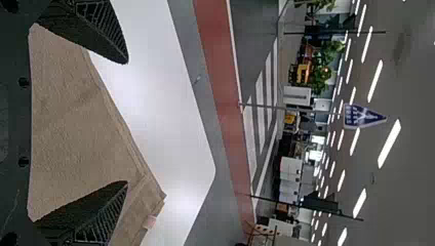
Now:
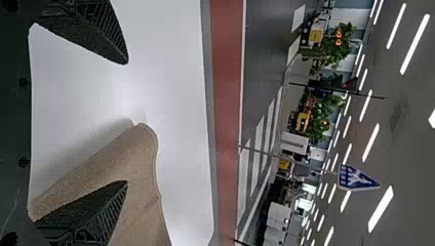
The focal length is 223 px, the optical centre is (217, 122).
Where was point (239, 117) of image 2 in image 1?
[236, 75]
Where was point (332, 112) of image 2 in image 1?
[333, 58]
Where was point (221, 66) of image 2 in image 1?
[206, 21]
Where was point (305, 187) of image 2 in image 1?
[313, 138]
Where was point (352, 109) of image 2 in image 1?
[353, 51]
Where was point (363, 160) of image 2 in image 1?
[368, 101]
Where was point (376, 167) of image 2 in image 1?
[381, 105]
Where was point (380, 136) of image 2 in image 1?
[383, 74]
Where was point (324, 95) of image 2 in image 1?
[323, 43]
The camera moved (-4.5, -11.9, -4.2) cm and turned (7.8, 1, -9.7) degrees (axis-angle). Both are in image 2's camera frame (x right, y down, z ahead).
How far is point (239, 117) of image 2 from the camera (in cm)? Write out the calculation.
Match in image 1: (236, 75)
Lens distortion: small
With the camera's turn undone = (236, 75) rotated by (-7.8, -1, 9.7) degrees = (237, 109)
Disparity in y = 109 - 117 = -8 px, too small to triangulate
Estimated depth ≈ 349.3 cm
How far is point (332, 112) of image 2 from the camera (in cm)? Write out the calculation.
Match in image 1: (333, 58)
Lens distortion: small
With the camera's turn undone = (333, 58) rotated by (-7.8, -1, 9.7) degrees = (332, 109)
Disparity in y = 109 - 112 = -3 px, too small to triangulate
Estimated depth ≈ 1074.5 cm
